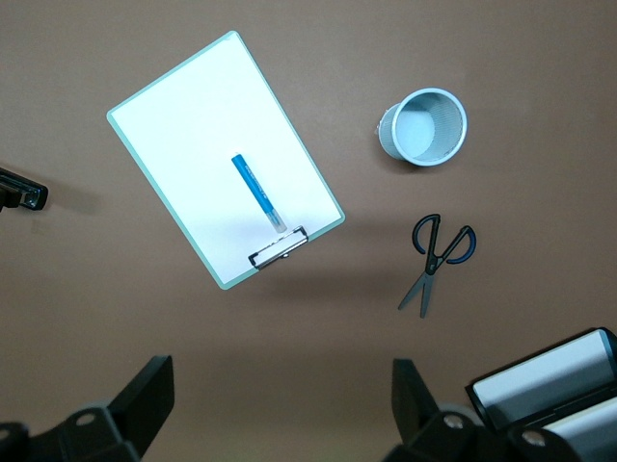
spatial distance the cup at (425, 127) to the clipboard at (174, 115): 35.9 cm
measured depth of the clipboard at (174, 115): 53.0 cm
the cup at (425, 127) camera depth: 52.8 cm
lens-to-shiny metal clip at (278, 251) distance: 56.3 cm
range the shiny metal clip at (278, 251) to point (319, 271): 7.1 cm
est. distance point (576, 202) to point (212, 232): 54.9 cm
